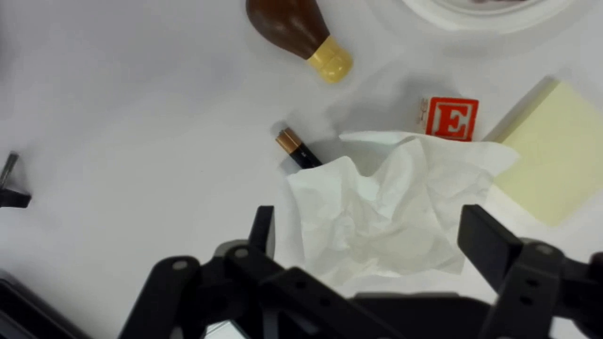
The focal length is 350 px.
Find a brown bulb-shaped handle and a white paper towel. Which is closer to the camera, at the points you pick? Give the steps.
Brown bulb-shaped handle: pixel (288, 20), depth ≈ 22.2 cm
White paper towel: pixel (379, 199), depth ≈ 25.4 cm
Depths: 22.2 < 25.4
Closer: brown bulb-shaped handle
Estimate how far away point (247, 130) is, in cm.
26.5
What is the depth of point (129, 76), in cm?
26.0
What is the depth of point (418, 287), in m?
0.29
